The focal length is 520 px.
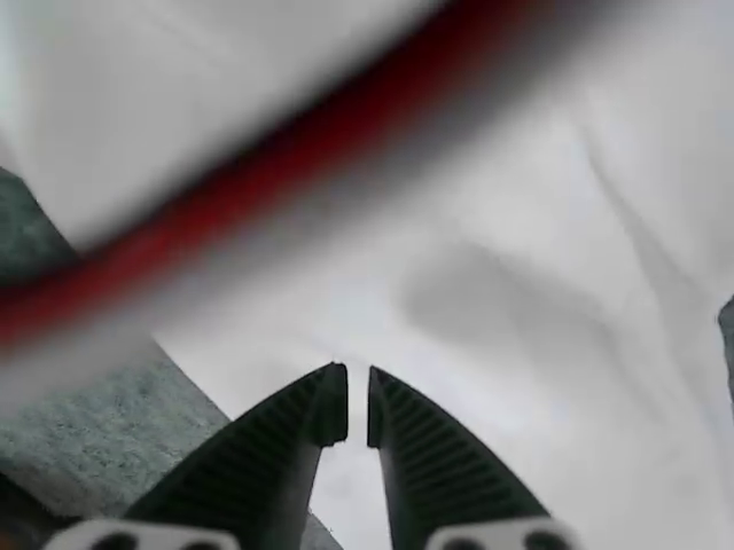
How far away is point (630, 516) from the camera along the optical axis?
220 mm

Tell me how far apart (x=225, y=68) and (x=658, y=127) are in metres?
0.107

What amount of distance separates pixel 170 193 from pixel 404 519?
11.1cm

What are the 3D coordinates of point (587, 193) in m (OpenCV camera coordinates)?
(0.060, -0.020, 0.138)

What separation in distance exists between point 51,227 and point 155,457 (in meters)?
0.117

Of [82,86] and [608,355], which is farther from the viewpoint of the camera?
[608,355]

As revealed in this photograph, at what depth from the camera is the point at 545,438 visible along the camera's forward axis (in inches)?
7.72

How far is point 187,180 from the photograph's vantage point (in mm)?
148

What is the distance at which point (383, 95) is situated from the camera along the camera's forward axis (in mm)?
134

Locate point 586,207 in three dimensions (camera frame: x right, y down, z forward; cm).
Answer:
(6.1, -1.7, 14.1)

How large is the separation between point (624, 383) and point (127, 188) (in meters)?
0.170

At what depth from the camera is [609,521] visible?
0.223 m

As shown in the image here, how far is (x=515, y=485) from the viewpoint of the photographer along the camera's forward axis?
0.278 feet

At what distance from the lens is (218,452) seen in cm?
9.2

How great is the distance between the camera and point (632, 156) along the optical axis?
0.431ft

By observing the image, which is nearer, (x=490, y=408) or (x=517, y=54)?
(x=517, y=54)

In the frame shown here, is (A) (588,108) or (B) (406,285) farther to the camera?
(B) (406,285)
